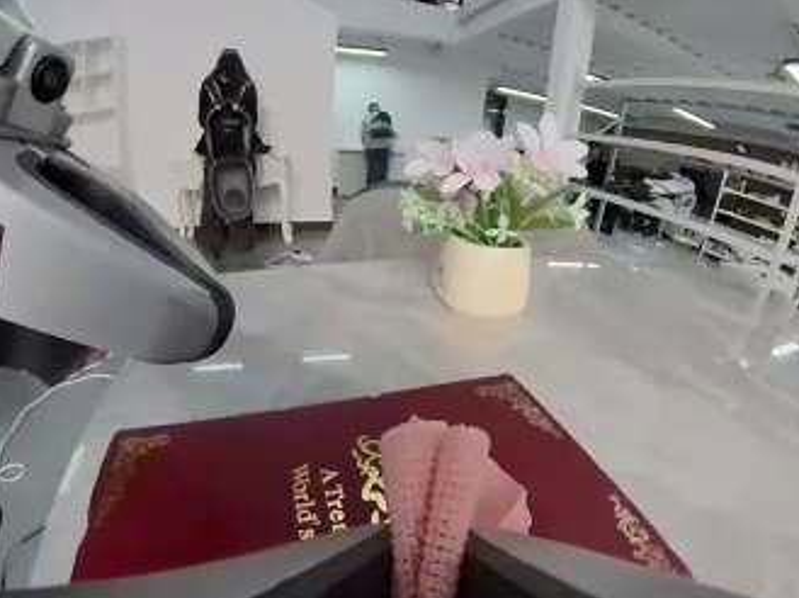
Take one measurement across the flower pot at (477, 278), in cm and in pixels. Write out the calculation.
Physical size ≈ 10.1 cm
Edge pixels: (436, 272), (528, 284)
Apparent size = √((528 − 436)² + (284 − 272)²) = 93 px
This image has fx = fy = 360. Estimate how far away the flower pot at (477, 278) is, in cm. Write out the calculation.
Depth = focal length × physical size / apparent size = 360 × 10.1 / 93 = 39.1 cm
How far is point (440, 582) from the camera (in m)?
0.080
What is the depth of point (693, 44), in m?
2.729
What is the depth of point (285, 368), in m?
0.283
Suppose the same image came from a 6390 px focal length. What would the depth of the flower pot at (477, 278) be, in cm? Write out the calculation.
Depth = focal length × physical size / apparent size = 6390 × 10.1 / 93 = 694.0 cm
